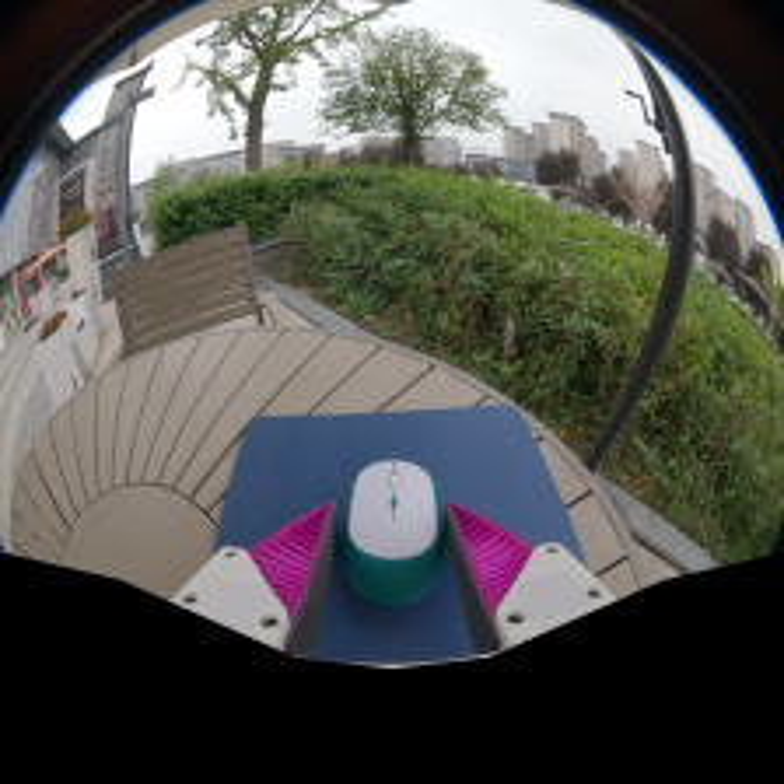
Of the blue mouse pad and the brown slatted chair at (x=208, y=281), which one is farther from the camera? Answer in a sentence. The more distant is the brown slatted chair.
